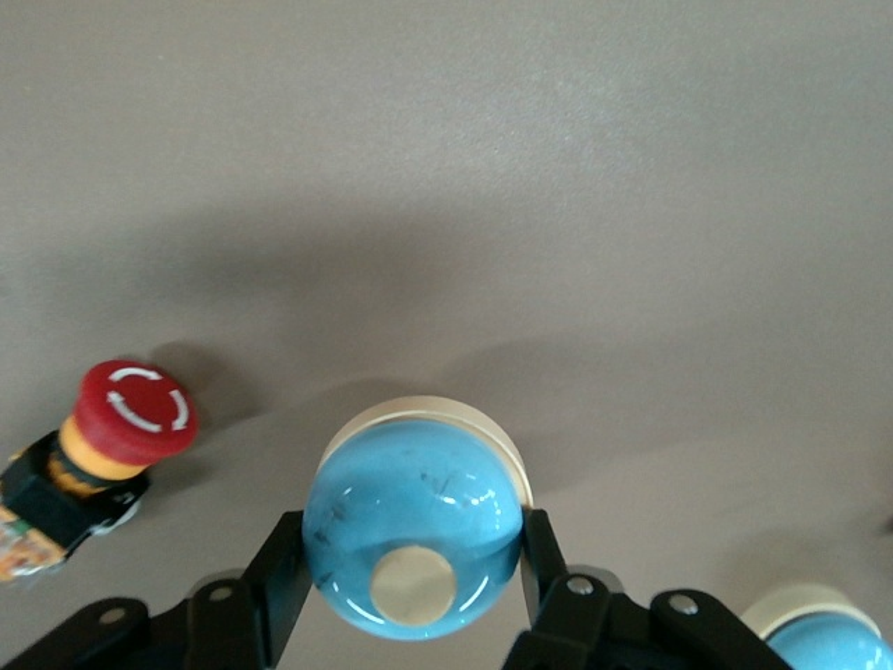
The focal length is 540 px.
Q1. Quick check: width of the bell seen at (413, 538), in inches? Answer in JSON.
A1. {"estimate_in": 2.2}

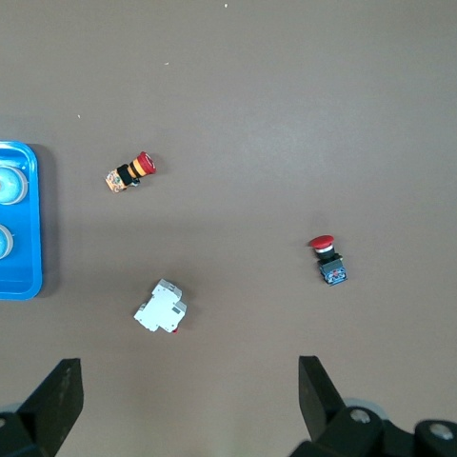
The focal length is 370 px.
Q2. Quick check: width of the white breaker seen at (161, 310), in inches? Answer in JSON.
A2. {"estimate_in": 2.6}

